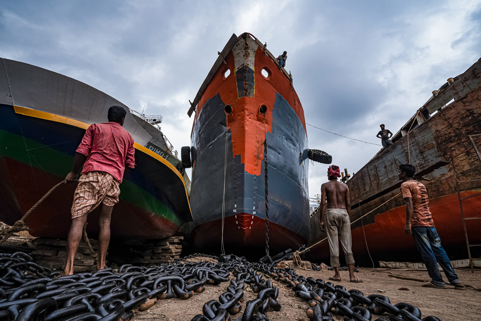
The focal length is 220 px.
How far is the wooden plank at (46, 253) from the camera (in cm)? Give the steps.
Edge pixels: (32, 251), (57, 253)
Actual span ≈ 37.4 cm
Span in pixels = √((57 - 32)² + (253 - 251)²) = 25 px
Depth = focal length × actual span / span in pixels = 220 × 37.4 / 25 = 329.1 cm
